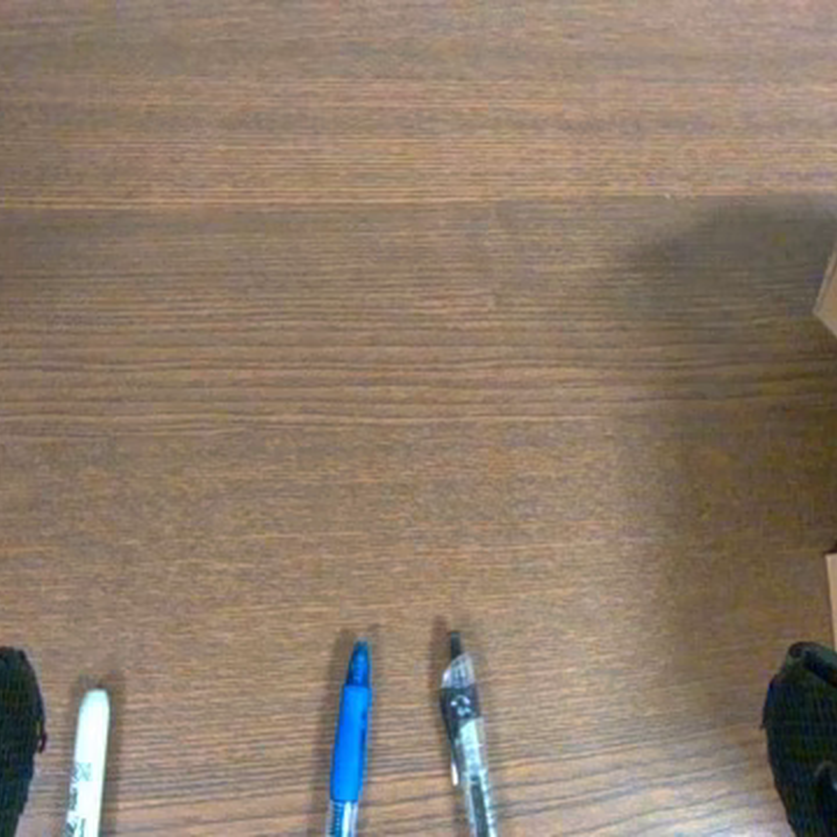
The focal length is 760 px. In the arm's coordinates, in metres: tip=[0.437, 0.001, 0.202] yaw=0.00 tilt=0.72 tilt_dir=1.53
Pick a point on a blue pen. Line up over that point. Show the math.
Blue pen: pixel (349, 756)
Going straight down, the gripper lands at: (395, 644)
Gap right in the image ≈ -0.016 m
Gap up in the image ≈ -0.040 m
Image right, in the arm's axes = (cos(yaw), sin(yaw)) = (cos(0.00), sin(0.00)) = (1.000, 0.000)
Image up, in the arm's axes = (-sin(yaw), cos(yaw)) = (0.000, 1.000)
Move = gap right * image right + gap up * image up = -0.016 * (1.000, 0.000) + (-0.040) * (0.000, 1.000) = (-0.016, -0.040) m
Goal = tip + move = (0.437, 0.001) + (-0.016, -0.040) = (0.421, -0.039) m
Length of the move = sqrt((-0.016)^2 + (-0.040)^2) = 0.043 m
Lined up before moving (within 0.02 m)? 0.043 >= 0.02, so no
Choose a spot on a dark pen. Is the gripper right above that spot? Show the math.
Dark pen: pixel (456, 684)
Going straight down, the gripper lands at: (395, 644)
Gap right in the image ≈ 0.024 m
Gap up in the image ≈ -0.015 m
Image right, in the arm's axes = (cos(yaw), sin(yaw)) = (cos(0.00), sin(0.00)) = (1.000, 0.000)
Image up, in the arm's axes = (-sin(yaw), cos(yaw)) = (0.000, 1.000)
Move = gap right * image right + gap up * image up = 0.024 * (1.000, 0.000) + (-0.015) * (0.000, 1.000) = (0.024, -0.015) m
Goal = tip + move = (0.437, 0.001) + (0.024, -0.015) = (0.461, -0.014) m
Length of the move = sqrt(0.024^2 + (-0.015)^2) = 0.028 m
Lined up (within 0.02 m)? 0.028 >= 0.02, so no
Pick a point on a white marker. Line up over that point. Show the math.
White marker: pixel (84, 791)
Going straight down, the gripper lands at: (395, 644)
Gap right in the image ≈ -0.112 m
Gap up in the image ≈ -0.053 m
Image right, in the arm's axes = (cos(yaw), sin(yaw)) = (cos(0.00), sin(0.00)) = (1.000, 0.000)
Image up, in the arm's axes = (-sin(yaw), cos(yaw)) = (0.000, 1.000)
Move = gap right * image right + gap up * image up = -0.112 * (1.000, 0.000) + (-0.053) * (0.000, 1.000) = (-0.112, -0.053) m
Goal = tip + move = (0.437, 0.001) + (-0.112, -0.053) = (0.325, -0.052) m
Length of the move = sqrt((-0.112)^2 + (-0.053)^2) = 0.124 m
Lined up before moving (within 0.02 m)? 0.124 >= 0.02, so no
